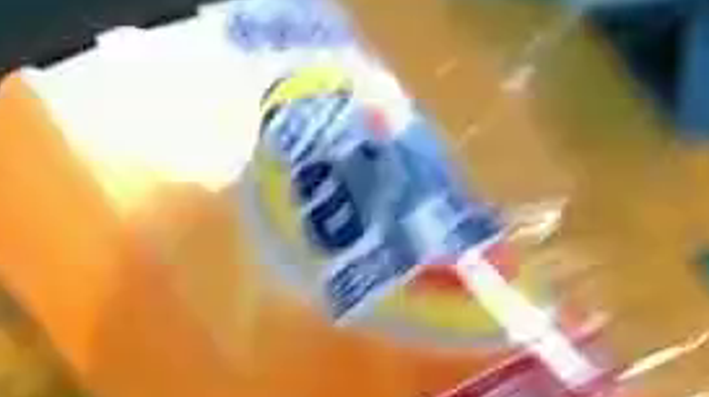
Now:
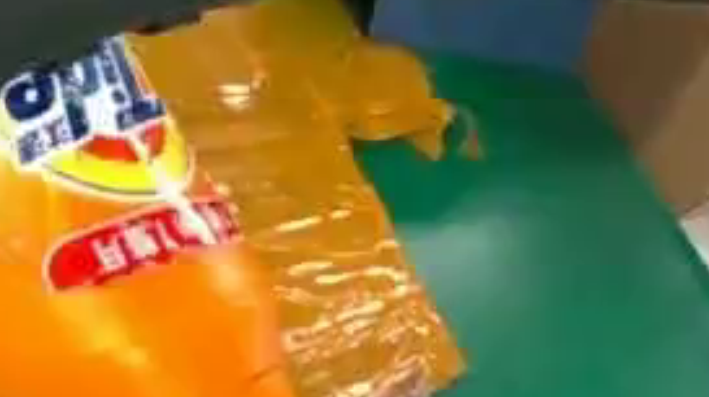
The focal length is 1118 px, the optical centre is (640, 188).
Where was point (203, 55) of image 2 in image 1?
[521, 175]
